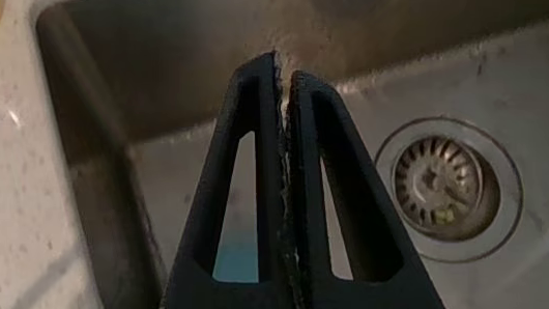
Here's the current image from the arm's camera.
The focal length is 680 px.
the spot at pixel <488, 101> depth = 59.6 centimeters.
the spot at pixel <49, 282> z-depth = 28.9 centimeters.
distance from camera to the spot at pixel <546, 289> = 54.7 centimeters.
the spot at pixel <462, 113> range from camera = 59.1 centimeters.
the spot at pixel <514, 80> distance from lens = 60.4 centimeters.
